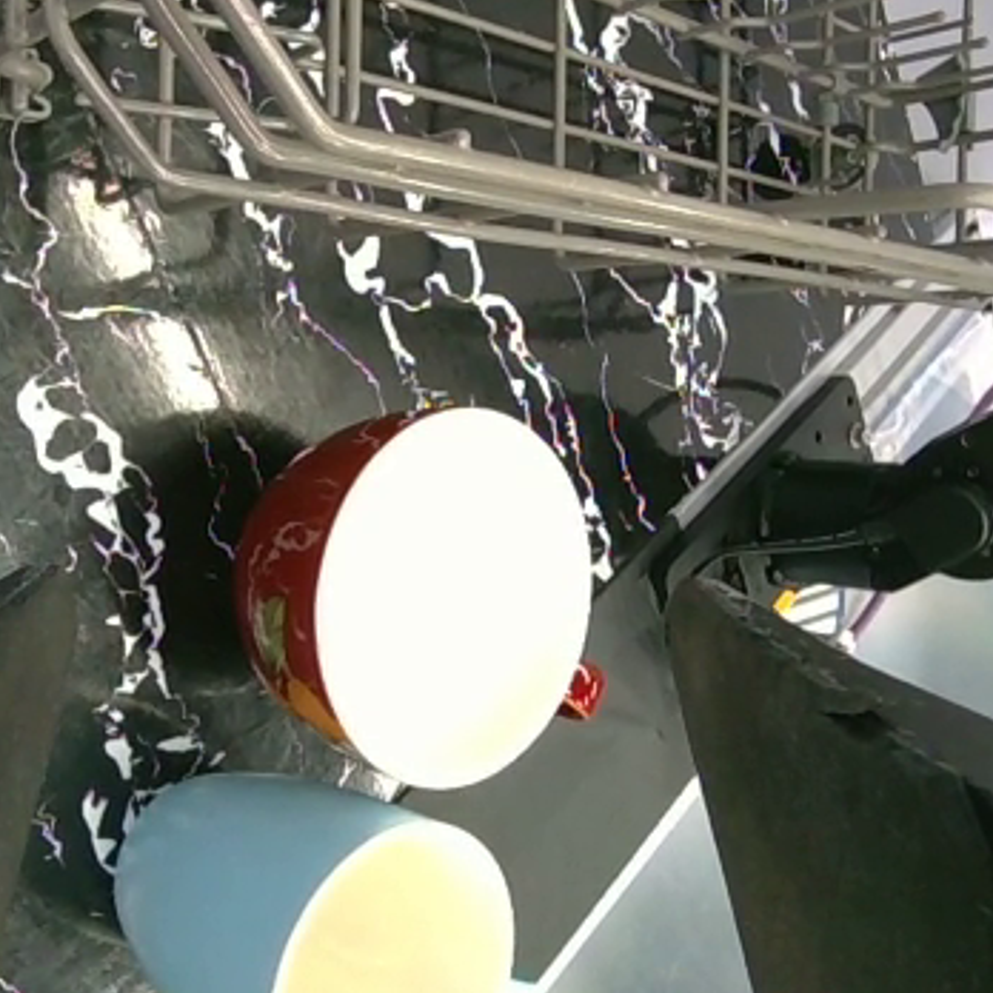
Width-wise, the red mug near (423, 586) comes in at 0.114 m.
